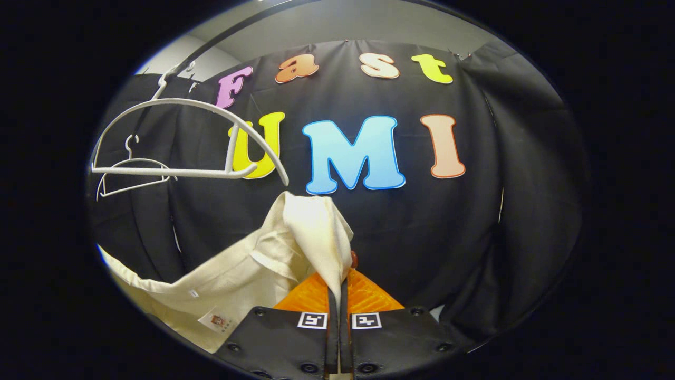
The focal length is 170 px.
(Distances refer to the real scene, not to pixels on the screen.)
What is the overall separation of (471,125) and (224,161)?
3.849 feet

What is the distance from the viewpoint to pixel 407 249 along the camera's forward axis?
626mm

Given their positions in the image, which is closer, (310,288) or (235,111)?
(310,288)

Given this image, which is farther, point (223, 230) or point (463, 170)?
point (223, 230)

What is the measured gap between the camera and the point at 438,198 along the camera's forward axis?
0.586 m

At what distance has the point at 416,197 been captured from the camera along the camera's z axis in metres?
0.593

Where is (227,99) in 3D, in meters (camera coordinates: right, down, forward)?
(-0.617, -0.590, 0.626)

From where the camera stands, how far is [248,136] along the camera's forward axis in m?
0.649

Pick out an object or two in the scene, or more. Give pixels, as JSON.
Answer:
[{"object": "hanger", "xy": [184, 142]}, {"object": "shirt", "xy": [252, 264]}]

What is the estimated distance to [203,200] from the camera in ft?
2.184

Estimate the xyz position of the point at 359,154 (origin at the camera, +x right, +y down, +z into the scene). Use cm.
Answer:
(7.3, -16.1, 59.1)

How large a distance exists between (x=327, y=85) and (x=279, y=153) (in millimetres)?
400

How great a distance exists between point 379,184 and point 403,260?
0.388 m

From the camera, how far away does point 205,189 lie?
25.91 inches

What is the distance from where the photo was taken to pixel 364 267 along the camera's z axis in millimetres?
647

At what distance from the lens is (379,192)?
0.602 metres

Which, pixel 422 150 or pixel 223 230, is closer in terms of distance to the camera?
pixel 422 150

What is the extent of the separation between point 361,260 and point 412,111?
72.7cm
